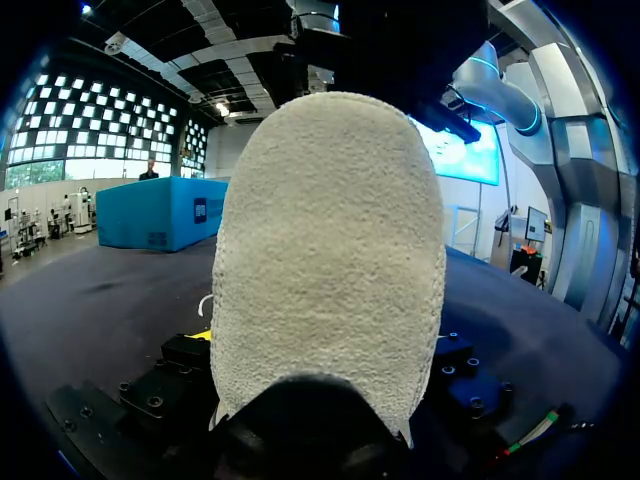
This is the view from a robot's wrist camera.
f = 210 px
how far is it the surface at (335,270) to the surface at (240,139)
6.73 m
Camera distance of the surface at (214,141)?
5.36 m
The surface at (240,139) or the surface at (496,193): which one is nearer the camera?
the surface at (496,193)
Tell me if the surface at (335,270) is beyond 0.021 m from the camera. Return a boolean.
true
